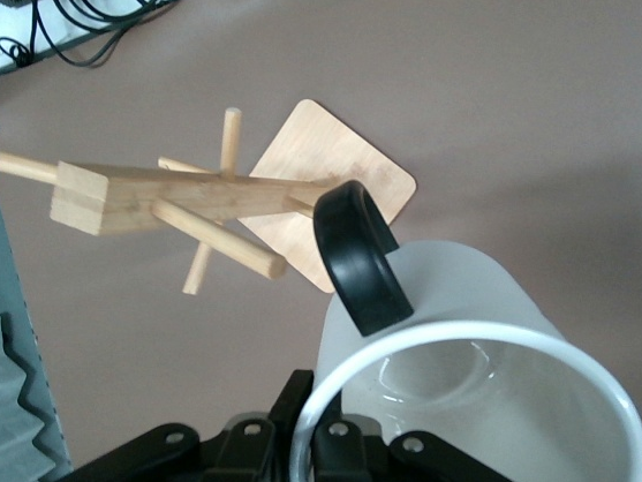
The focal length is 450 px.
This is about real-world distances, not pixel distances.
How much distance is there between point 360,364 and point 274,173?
41.2 centimetres

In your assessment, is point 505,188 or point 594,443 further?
point 505,188

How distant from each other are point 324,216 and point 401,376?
0.12 metres

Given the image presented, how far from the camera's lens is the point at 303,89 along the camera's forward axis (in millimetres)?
501

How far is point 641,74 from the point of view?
405 millimetres

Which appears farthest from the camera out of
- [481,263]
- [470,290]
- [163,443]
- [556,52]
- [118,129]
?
[118,129]

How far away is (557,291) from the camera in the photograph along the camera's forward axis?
0.45 metres

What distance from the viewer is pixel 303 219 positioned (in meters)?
0.50

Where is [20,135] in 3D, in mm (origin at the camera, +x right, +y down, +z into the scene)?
(-409, -144, 622)

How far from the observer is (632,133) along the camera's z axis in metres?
0.41

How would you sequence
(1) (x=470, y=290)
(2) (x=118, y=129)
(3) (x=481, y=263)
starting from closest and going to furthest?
(1) (x=470, y=290) < (3) (x=481, y=263) < (2) (x=118, y=129)

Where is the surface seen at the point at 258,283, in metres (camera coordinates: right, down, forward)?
(-0.074, 0.050, 0.540)

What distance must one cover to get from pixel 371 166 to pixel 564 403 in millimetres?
353

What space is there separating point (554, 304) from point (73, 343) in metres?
0.62

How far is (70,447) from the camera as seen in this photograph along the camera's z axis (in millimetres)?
652

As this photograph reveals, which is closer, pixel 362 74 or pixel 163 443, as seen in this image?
pixel 163 443

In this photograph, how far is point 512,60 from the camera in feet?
1.43

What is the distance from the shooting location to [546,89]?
43.0 cm

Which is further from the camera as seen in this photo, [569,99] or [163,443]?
[569,99]

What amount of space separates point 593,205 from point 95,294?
2.006ft

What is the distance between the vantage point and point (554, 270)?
44.4cm

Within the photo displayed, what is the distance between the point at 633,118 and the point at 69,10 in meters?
0.66

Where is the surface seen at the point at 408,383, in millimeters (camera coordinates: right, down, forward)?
(41, 66, 207)
